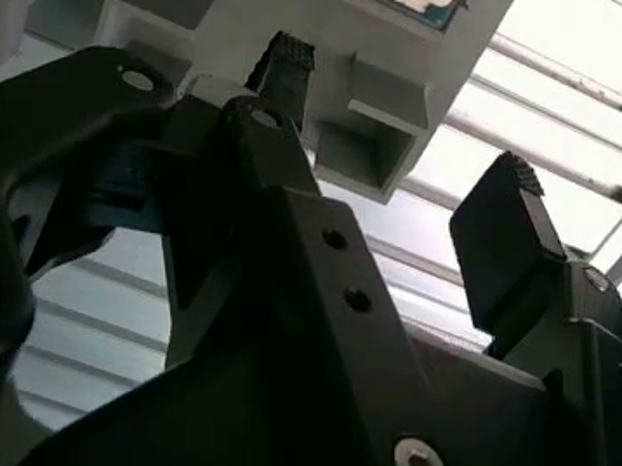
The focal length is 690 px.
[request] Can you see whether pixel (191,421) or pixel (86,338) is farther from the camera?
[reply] The more distant is pixel (86,338).
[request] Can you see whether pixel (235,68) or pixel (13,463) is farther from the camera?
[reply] The more distant is pixel (235,68).
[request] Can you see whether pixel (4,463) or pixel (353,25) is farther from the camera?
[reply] The more distant is pixel (353,25).
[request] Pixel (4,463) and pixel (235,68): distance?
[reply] Roughly 24.1 cm.
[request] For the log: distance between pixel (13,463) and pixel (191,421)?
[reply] It comes to 1.6 cm.
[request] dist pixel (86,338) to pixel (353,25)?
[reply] About 24.1 cm apart.
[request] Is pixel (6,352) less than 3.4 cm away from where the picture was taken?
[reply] nope
